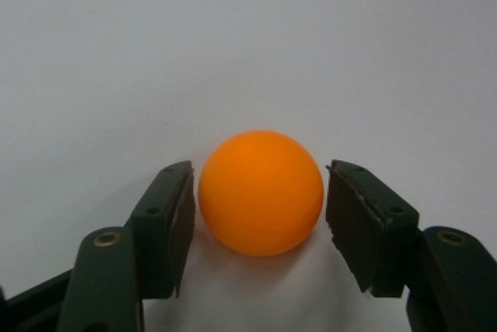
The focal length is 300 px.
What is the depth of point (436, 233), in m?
0.064
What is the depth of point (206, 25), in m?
0.180
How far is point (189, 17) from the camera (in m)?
0.182
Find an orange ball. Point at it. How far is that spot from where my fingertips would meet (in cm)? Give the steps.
Where the fingertips would meet: at (257, 186), depth ~ 11.4 cm
Orange ball: at (261, 183), depth ~ 7.3 cm
Forward = object depth - fingertip depth = 7.3 - 11.4 = -4.1 cm
Right of the fingertips ~ -0.2 cm
Down from the fingertips ~ -0.3 cm
Distance = sqrt(forward**2 + right**2 + down**2) = sqrt((-4.1)**2 + (-0.2)**2 + (-0.3)**2) = 4.1 cm
